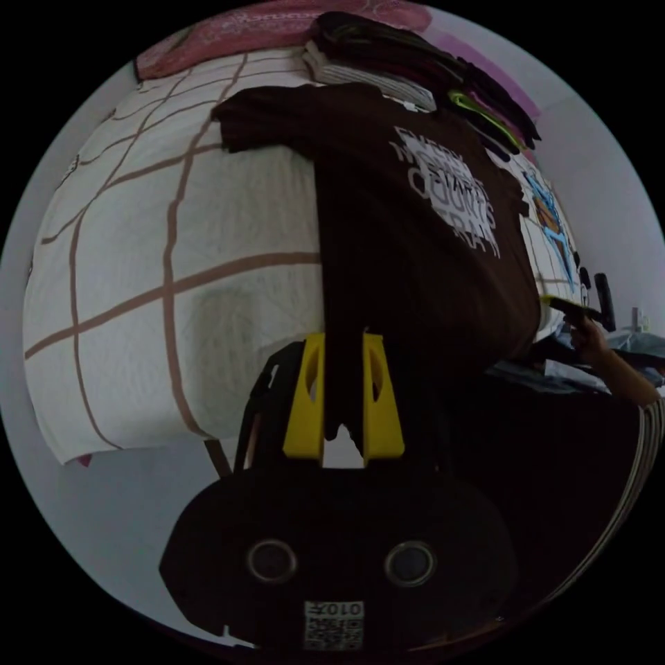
the spot at (x=273, y=219) distance from viewpoint: 0.169 meters
which farther the spot at (x=363, y=194) or the spot at (x=456, y=185): The spot at (x=456, y=185)
sensor-to-spot at (x=210, y=244) distance: 0.152 meters
the spot at (x=393, y=273) vs the spot at (x=461, y=335) nearer: The spot at (x=393, y=273)
the spot at (x=458, y=224) z-depth: 0.243 meters
distance the spot at (x=458, y=224) to the spot at (x=461, y=335): 0.179 meters
